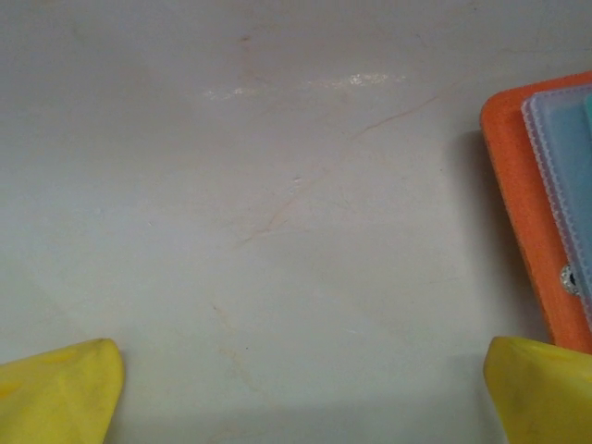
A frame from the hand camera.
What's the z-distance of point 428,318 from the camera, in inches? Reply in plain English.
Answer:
Point 428,318 sits about 3.9 inches away.
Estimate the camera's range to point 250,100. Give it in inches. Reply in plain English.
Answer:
Close to 4.2 inches.
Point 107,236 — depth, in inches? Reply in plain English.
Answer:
3.9 inches from the camera.
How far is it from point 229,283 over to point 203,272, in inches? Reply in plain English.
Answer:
About 0.3 inches.
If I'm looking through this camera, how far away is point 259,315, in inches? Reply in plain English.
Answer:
Approximately 3.9 inches.
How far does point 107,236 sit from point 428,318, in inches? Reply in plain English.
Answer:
About 3.6 inches apart.
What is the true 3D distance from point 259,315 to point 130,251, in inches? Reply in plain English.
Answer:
I get 1.6 inches.
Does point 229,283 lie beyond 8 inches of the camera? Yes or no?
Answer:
no
